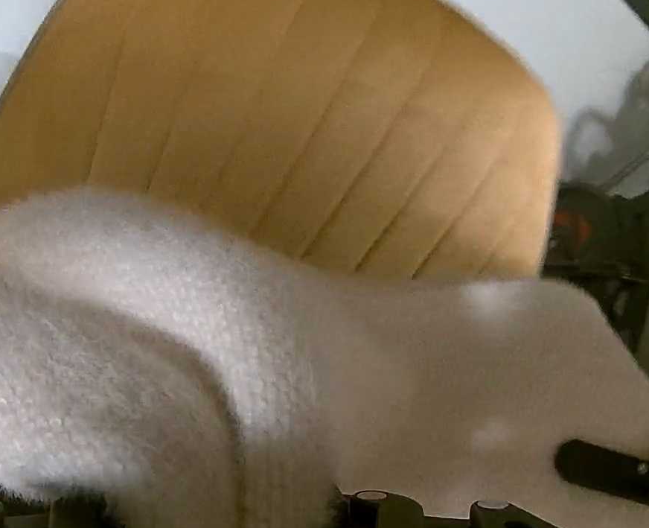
**Let me know the depth of the surface at (453, 43). Report lengths in inches.**
Approx. 15.4 inches.

**Can you estimate how far the surface at (646, 278) is from the surface at (100, 79) in inches?**
Approx. 55.7 inches.

**Find the real distance, not the image one, between the surface at (159, 118) and the surface at (69, 36). Report lengths in inches.**
Approx. 3.2 inches.

**Find the depth of the surface at (646, 278). Report lengths in inches.**
Approx. 51.5 inches.

**How far does the surface at (69, 36) lie from the point of view of this shot in inches?**
Approx. 11.8 inches.

**From this vantage point, how far off is the surface at (159, 118) in inches?**
Approx. 13.4 inches.

**Tell me how far it is between the surface at (434, 141) and the surface at (453, 43). Report lengths in inches.**
Approx. 3.1 inches.

